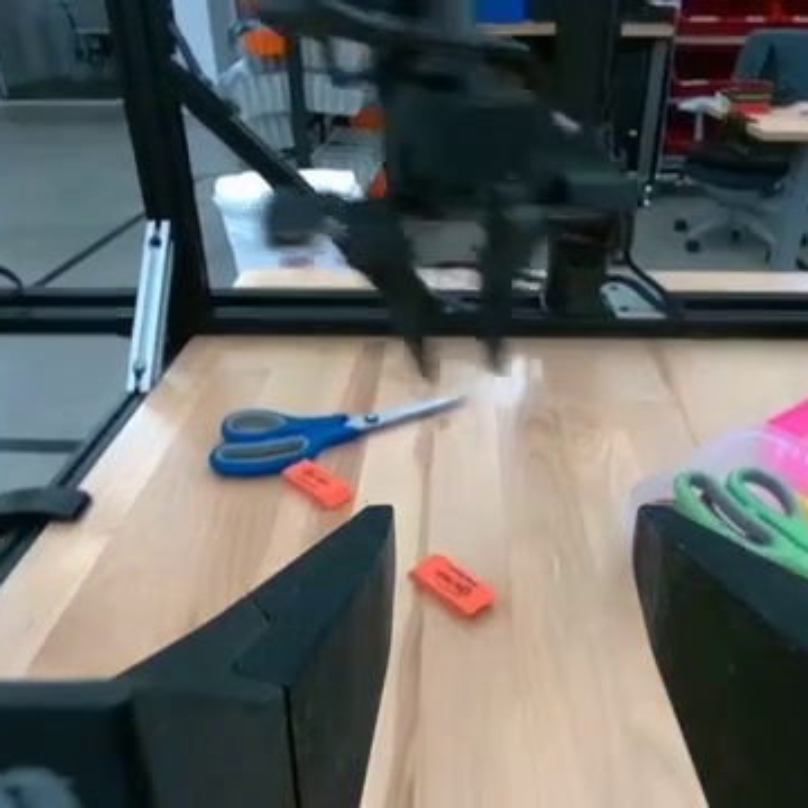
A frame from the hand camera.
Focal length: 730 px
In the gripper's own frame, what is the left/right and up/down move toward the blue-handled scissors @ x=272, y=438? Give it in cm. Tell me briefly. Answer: Go 12.9 centimetres to the left and 14.0 centimetres down.
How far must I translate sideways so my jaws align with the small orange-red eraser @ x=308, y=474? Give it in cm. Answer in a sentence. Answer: The lateral shift required before the jaws line up with the small orange-red eraser @ x=308, y=474 is 9.9 centimetres to the left.
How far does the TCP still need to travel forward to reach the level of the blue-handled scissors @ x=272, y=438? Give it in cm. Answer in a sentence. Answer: Along the tool axis, the blue-handled scissors @ x=272, y=438 sits beyond the tool tip by 36.6 centimetres.
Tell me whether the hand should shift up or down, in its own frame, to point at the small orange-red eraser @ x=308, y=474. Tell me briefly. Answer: Move the gripper down.
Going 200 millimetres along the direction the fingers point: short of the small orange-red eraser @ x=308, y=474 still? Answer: yes
